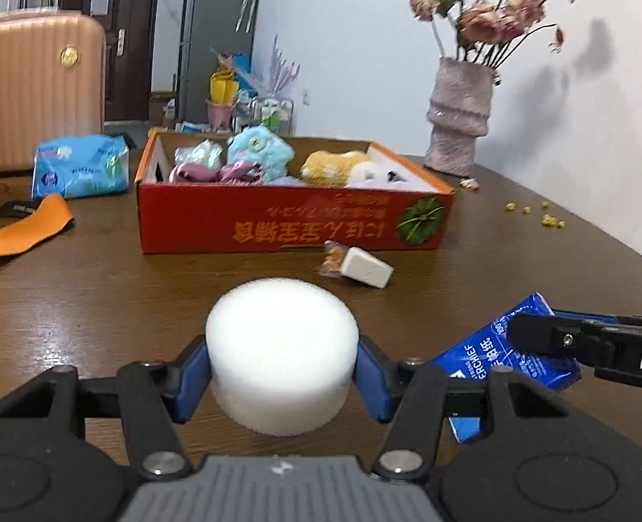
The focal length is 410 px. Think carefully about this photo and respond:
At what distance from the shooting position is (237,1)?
2.569 meters

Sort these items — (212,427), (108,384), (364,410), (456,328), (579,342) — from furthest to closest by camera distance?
(456,328) → (364,410) → (212,427) → (579,342) → (108,384)

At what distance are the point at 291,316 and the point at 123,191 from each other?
437 millimetres

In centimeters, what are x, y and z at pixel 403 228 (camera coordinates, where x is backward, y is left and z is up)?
(-42.6, -8.8, 3.4)

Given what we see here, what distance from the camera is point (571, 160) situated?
739 millimetres

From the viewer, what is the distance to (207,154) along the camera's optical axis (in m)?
0.493

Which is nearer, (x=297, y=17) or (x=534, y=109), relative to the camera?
(x=534, y=109)

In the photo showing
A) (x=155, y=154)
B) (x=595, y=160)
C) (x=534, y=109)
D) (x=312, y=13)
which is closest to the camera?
(x=155, y=154)

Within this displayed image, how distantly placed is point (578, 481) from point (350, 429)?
0.187 m

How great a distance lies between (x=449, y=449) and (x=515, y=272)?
287 mm

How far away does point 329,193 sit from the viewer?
376 mm

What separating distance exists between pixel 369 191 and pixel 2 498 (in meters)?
0.376

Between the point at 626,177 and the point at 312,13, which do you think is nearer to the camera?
the point at 626,177

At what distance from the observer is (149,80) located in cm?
399.8

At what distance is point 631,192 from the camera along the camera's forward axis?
2.016 ft

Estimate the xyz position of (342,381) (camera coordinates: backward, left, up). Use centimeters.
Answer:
(-12.1, -0.7, -3.7)

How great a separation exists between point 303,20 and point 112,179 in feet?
6.342

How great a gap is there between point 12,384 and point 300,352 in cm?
20.1

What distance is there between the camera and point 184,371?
10.5cm

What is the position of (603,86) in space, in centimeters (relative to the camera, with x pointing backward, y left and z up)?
(-62.6, -58.8, 34.3)

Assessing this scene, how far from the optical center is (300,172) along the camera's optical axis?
23.14 inches

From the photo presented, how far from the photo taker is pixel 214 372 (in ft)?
0.399

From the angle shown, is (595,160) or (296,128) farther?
(296,128)
